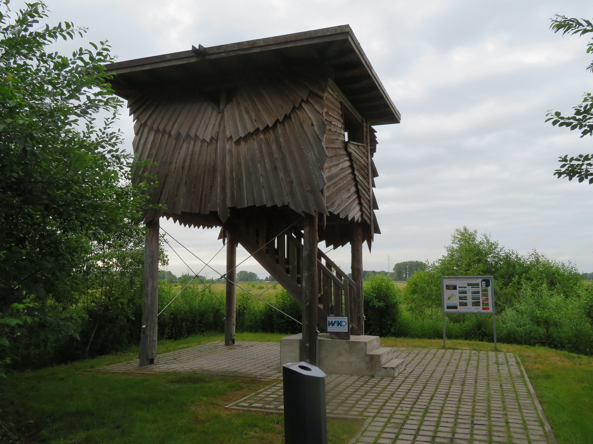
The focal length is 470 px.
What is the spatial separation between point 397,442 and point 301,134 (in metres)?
5.26

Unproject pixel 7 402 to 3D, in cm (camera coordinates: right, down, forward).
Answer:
(-393, 246, 655)

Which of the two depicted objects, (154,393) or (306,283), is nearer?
(154,393)

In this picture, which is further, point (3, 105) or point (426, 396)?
point (426, 396)

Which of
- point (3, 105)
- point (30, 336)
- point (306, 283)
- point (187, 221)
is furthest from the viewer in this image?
point (187, 221)

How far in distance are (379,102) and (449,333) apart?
24.9 feet

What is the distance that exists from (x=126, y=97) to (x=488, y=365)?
30.9ft

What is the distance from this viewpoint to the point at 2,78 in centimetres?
399

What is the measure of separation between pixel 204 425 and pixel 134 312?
25.0ft

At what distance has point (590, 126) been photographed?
574cm

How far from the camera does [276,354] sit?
35.4 feet

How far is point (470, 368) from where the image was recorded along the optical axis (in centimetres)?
889

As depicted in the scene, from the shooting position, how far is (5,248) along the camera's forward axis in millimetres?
4330

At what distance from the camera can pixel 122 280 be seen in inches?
426

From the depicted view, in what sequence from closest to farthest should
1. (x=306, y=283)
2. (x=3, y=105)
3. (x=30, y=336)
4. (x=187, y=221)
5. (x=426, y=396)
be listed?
1. (x=3, y=105)
2. (x=30, y=336)
3. (x=426, y=396)
4. (x=306, y=283)
5. (x=187, y=221)

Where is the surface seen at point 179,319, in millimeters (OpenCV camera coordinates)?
(-3668, 3069, 14831)

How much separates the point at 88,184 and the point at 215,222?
676 centimetres

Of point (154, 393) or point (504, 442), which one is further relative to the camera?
point (154, 393)

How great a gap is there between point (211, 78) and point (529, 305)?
38.1 ft

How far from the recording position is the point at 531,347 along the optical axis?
12168 millimetres

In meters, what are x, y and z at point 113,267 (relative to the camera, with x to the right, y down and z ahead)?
(-4.19, 1.05, 10.88)

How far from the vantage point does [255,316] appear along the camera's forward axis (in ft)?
53.7

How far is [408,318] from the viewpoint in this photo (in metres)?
14.8
